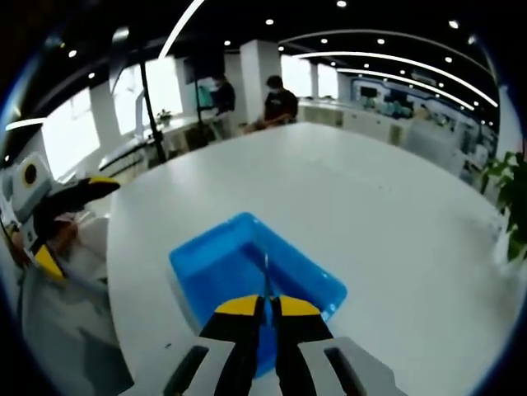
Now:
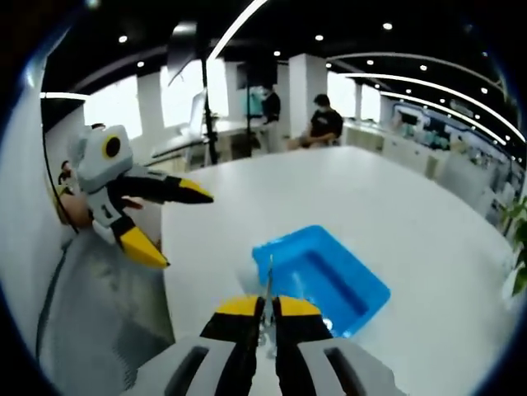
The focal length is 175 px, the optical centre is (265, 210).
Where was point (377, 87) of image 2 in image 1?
[333, 65]
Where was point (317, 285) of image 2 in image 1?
[257, 285]
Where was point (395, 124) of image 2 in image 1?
[354, 99]
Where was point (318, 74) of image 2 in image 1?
[270, 59]
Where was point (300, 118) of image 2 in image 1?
[255, 104]
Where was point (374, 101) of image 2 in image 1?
[331, 78]
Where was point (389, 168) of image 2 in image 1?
[346, 139]
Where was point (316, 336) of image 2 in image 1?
on the gripper
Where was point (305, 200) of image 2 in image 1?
[247, 185]
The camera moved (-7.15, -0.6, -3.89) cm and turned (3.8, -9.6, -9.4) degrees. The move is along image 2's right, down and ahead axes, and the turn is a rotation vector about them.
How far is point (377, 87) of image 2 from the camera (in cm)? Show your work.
Match in image 1: (333, 65)
Lens distortion: too large to triangulate
Depth by eye: about 390.5 cm
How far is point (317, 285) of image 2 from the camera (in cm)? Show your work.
Match in image 1: (257, 285)
Lens distortion: too large to triangulate
Depth by eye: about 23.9 cm
